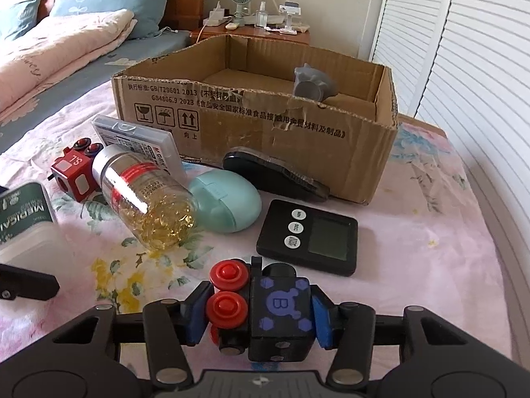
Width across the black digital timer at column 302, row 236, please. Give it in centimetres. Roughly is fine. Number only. 7
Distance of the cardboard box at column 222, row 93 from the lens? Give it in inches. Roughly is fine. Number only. 8
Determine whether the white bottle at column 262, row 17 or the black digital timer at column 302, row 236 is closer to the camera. black digital timer
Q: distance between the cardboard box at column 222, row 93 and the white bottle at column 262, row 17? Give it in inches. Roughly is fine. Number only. 47
